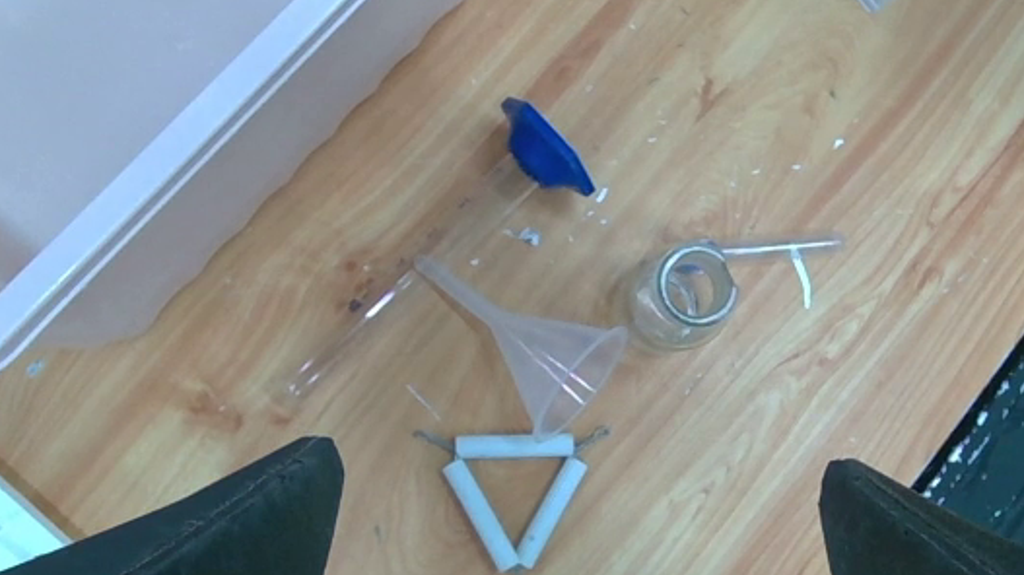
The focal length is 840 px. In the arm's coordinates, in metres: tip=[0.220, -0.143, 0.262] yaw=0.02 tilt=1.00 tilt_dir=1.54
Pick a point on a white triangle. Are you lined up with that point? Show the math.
White triangle: pixel (515, 498)
Going straight down, the gripper lands at: (534, 461)
Error right in the picture: about -0.007 m
Error up in the picture: about -0.017 m
Picture right, in the arm's axes = (cos(yaw), sin(yaw)) = (cos(0.02), sin(0.02)) = (1.000, 0.020)
Picture up, in the arm's axes = (-sin(yaw), cos(yaw)) = (-0.020, 1.000)
Move = error right * picture right + error up * picture up = -0.007 * (1.000, 0.020) + (-0.017) * (-0.020, 1.000) = (-0.007, -0.017) m
New position = tip + move = (0.220, -0.143) + (-0.007, -0.017) = (0.213, -0.160) m
Length of the move = sqrt((-0.007)^2 + (-0.017)^2) = 0.018 m
Lined up (within 0.02 m)? 0.018 < 0.02, so yes
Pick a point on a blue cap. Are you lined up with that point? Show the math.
Blue cap: pixel (545, 148)
Going straight down, the gripper lands at: (534, 461)
Error right in the picture: about 0.000 m
Error up in the picture: about 0.135 m
Picture right, in the arm's axes = (cos(yaw), sin(yaw)) = (cos(0.02), sin(0.02)) = (1.000, 0.020)
Picture up, in the arm's axes = (-sin(yaw), cos(yaw)) = (-0.020, 1.000)
Move = error right * picture right + error up * picture up = 0.000 * (1.000, 0.020) + 0.135 * (-0.020, 1.000) = (-0.003, 0.135) m
New position = tip + move = (0.220, -0.143) + (-0.003, 0.135) = (0.217, -0.008) m
Length of the move = sqrt((-0.003)^2 + 0.135^2) = 0.135 m
Lined up (within 0.02 m)? 0.135 >= 0.02, so no
